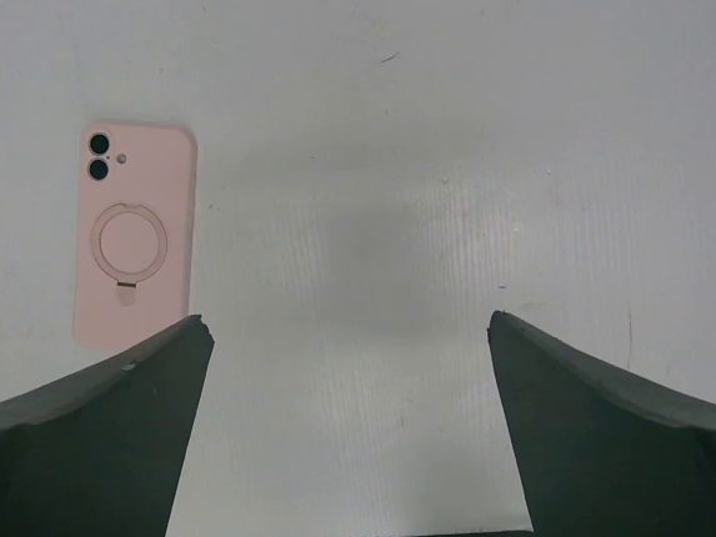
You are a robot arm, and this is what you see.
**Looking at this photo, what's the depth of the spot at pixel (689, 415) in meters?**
The depth of the spot at pixel (689, 415) is 0.074 metres.

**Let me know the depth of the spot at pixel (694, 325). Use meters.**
The camera is separated from the spot at pixel (694, 325) by 0.334 metres.

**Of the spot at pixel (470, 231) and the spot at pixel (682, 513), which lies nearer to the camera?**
Checking the spot at pixel (470, 231) against the spot at pixel (682, 513), the one with less depth is the spot at pixel (682, 513).

